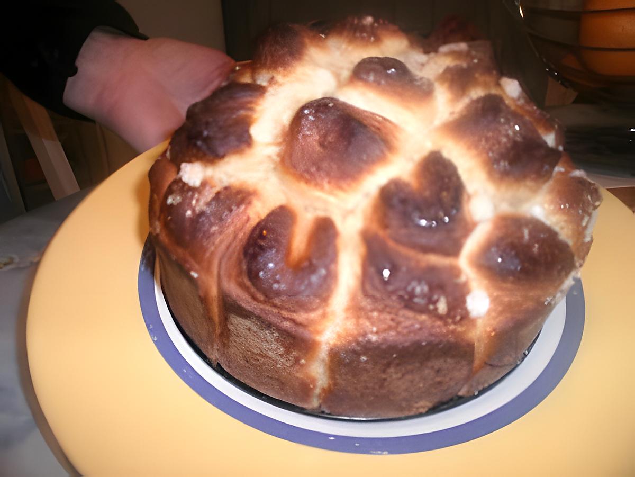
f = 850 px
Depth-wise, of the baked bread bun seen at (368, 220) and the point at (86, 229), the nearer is the baked bread bun seen at (368, 220).
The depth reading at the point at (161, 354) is 434 mm.
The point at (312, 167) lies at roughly 409 mm from the camera.
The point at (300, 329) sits 406 mm from the camera.
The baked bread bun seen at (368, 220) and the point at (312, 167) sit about 37 mm from each other.
